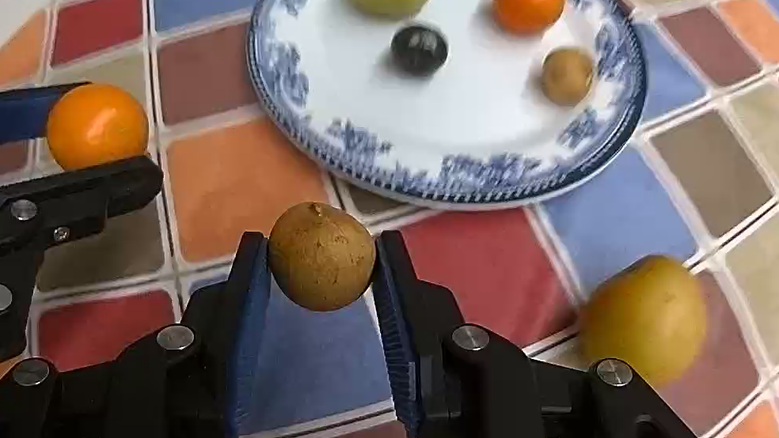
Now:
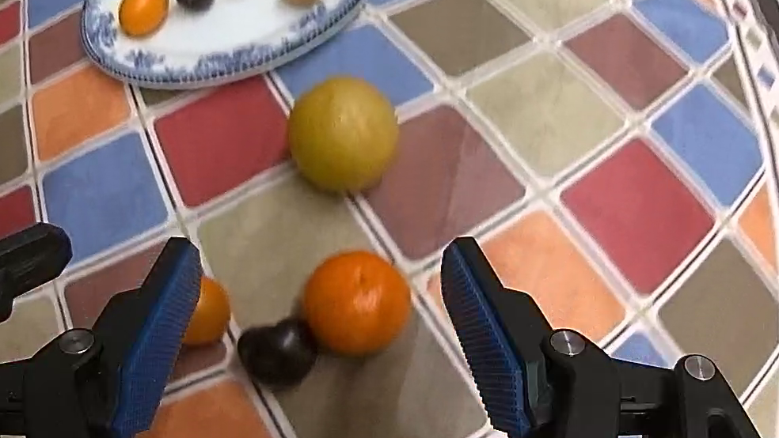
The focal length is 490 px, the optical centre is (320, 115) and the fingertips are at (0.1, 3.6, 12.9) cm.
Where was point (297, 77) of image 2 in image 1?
[564, 215]
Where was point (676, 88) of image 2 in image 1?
out of view
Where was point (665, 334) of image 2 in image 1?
out of view
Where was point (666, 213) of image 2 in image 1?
out of view
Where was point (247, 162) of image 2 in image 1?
[510, 322]
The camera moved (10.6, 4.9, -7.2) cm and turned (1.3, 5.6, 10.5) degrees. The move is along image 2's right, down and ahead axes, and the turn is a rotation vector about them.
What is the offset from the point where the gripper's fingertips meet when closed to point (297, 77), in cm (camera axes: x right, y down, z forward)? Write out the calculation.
Match in image 1: (564, 215)
Lens distortion: too large to triangulate
Depth by eye ≈ 27.4 cm
Right of the camera = (x - centre x) × depth / focal length = (297 - 320) × 27.4 / 490 = -1.3 cm
Down from the camera = (y - centre y) × depth / focal length = (77 - 115) × 27.4 / 490 = -2.1 cm
From the fingertips = (right, down, depth) - fingertips = (-1.3, -2.1, 27.4) - (0.1, 3.6, 12.9) = (-1.4, -5.7, 14.5) cm
Is that point where the fingertips would close? no
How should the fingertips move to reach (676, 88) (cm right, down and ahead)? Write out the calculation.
Match in image 1: out of view, so can't triangulate
Depth by eye ≈ 23.7 cm
Right of the camera ≈ 21.4 cm
Down from the camera ≈ -1.6 cm
From the fingertips = (right, down, depth) - fingertips = (21.4, -1.6, 23.7) - (0.1, 3.6, 12.9) = (21.3, -5.2, 10.8) cm
Is that point where the fingertips would close? no
